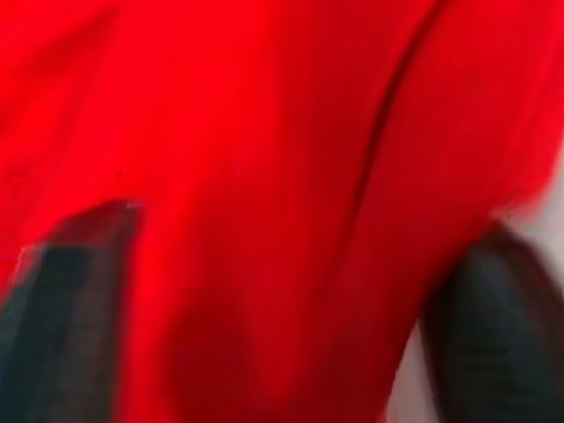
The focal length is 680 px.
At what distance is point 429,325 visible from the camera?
85mm

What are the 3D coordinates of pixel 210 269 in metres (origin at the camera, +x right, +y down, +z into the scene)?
(-0.013, 0.010, 0.118)

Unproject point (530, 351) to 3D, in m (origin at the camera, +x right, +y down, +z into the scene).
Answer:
(0.024, 0.013, 0.068)

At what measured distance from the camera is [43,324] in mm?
67

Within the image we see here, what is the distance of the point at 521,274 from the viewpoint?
0.074 m

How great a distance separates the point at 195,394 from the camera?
0.374 ft

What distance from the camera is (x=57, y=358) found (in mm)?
63

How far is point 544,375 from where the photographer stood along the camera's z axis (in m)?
0.067

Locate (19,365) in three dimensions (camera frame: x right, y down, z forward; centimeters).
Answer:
(-2.5, 1.4, 6.3)

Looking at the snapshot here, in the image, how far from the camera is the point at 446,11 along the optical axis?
0.347 ft

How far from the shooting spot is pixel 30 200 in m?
0.157

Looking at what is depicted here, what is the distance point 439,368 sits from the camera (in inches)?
3.19
